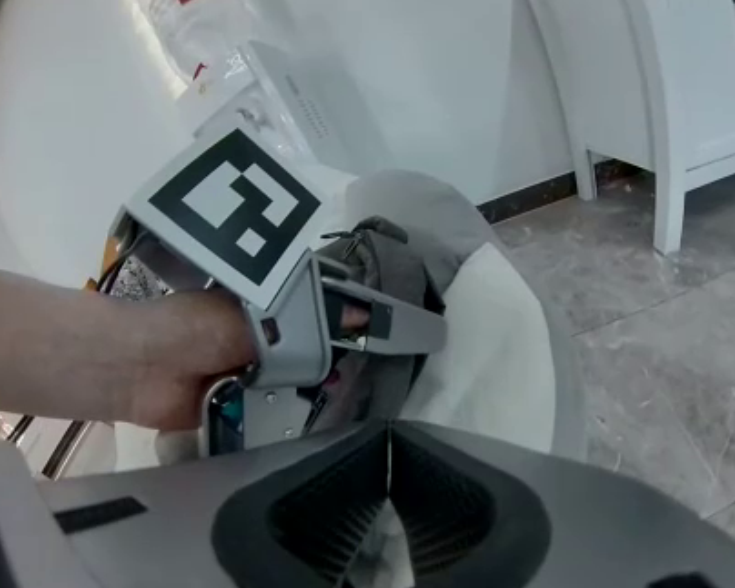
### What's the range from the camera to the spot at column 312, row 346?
116mm

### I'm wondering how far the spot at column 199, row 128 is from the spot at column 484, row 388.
822mm

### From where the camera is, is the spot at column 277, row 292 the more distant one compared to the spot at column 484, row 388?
no

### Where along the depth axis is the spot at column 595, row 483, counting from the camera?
48mm

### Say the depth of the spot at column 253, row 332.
104mm

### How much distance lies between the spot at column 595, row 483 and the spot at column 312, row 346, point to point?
109mm

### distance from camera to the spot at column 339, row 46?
670mm

